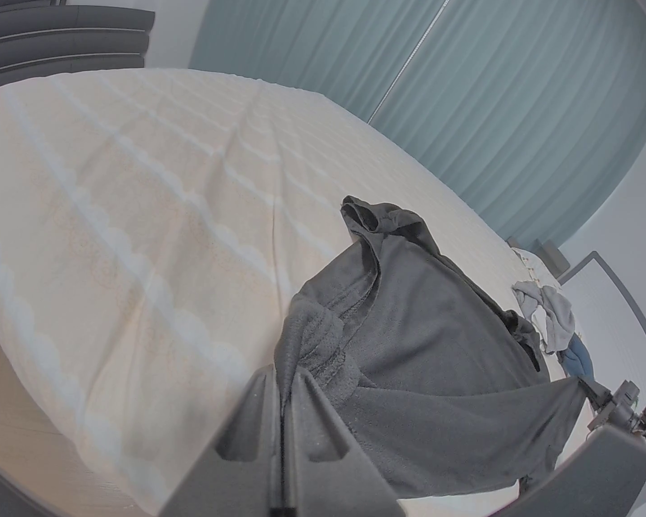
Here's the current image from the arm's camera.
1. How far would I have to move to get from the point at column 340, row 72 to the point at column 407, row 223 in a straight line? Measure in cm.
152.7
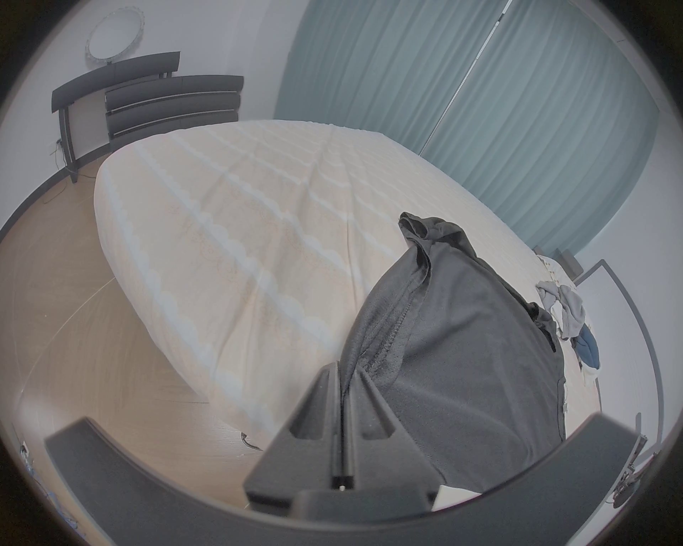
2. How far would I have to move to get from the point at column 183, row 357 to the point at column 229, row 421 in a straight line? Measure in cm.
5.6
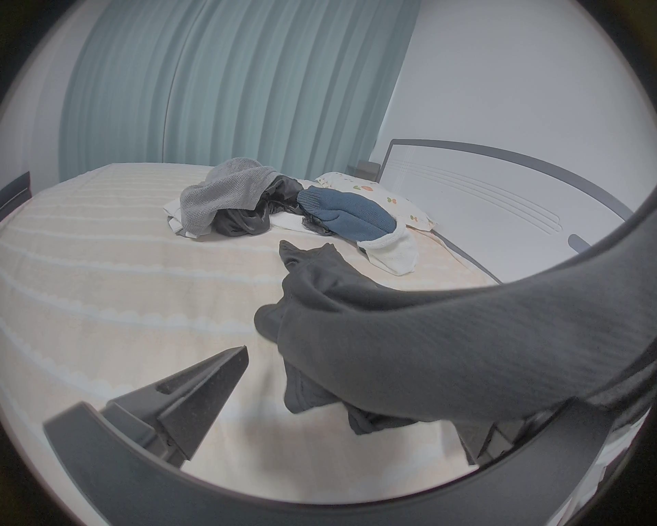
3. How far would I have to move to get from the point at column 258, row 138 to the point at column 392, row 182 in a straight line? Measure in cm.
102.3
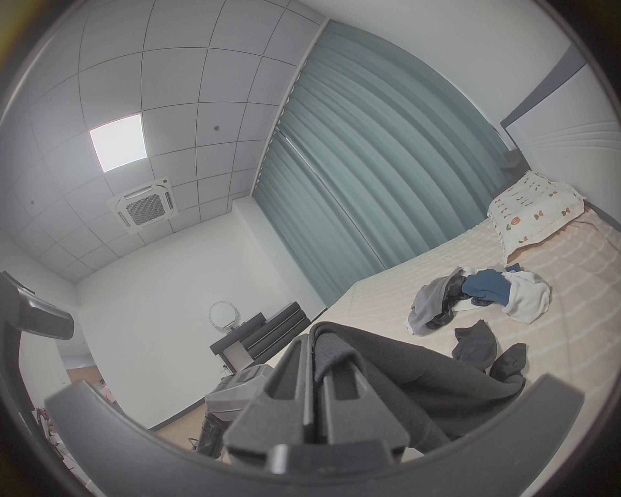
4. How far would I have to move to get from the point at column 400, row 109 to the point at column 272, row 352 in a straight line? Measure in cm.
349.3
